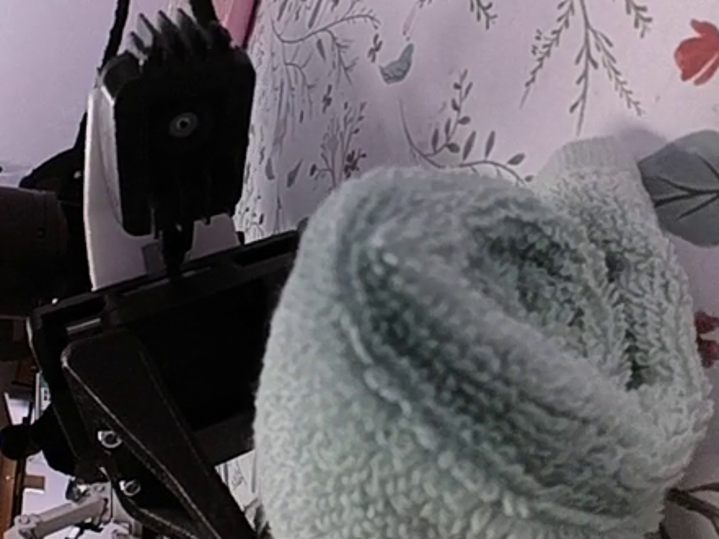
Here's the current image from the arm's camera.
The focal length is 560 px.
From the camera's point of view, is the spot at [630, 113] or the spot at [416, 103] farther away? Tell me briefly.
The spot at [416, 103], it's more distant.
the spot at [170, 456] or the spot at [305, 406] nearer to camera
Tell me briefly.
The spot at [305, 406] is closest.
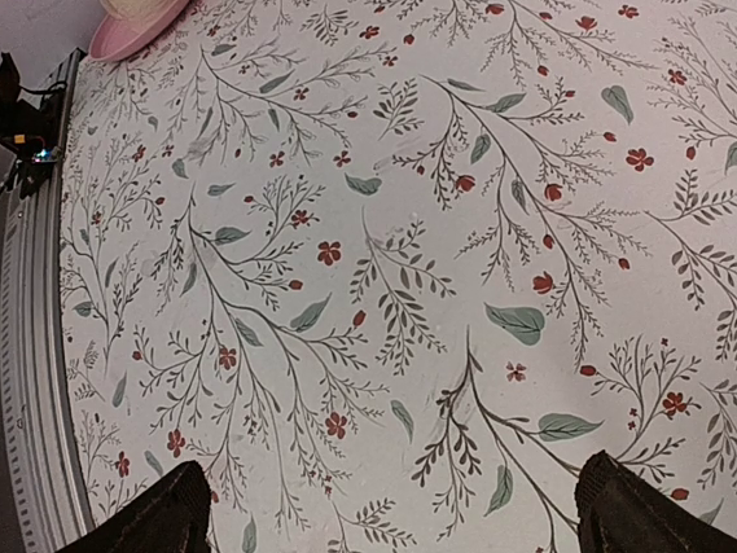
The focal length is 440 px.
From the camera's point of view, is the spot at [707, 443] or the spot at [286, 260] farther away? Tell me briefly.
The spot at [286, 260], it's more distant.
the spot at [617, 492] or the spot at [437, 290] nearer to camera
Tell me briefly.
The spot at [617, 492] is closest.
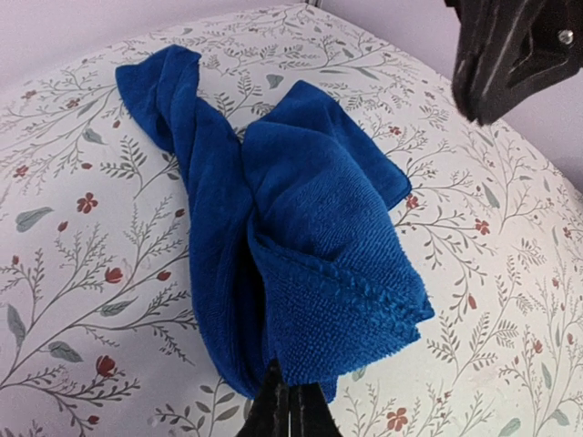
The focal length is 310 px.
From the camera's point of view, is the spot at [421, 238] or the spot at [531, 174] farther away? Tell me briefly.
The spot at [531, 174], it's more distant.
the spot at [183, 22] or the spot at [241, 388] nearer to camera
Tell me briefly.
The spot at [241, 388] is closest.
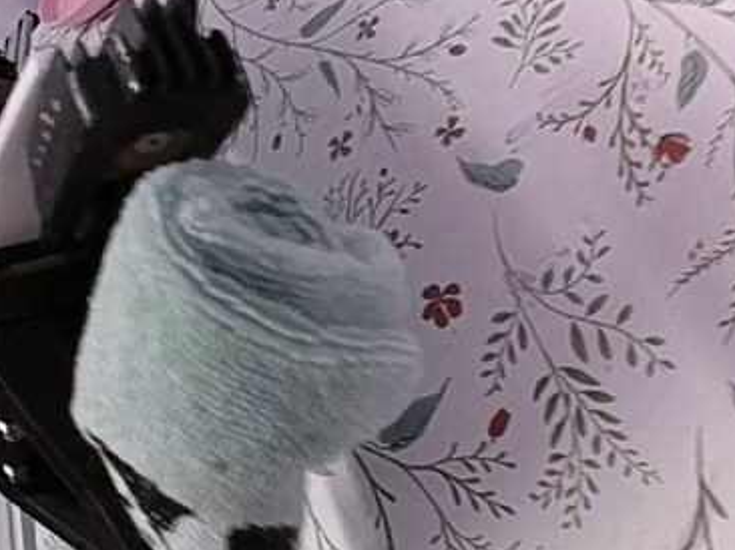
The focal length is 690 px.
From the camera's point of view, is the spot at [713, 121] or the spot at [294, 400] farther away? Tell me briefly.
The spot at [713, 121], it's more distant.
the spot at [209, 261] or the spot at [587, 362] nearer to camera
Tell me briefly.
The spot at [209, 261] is closest.
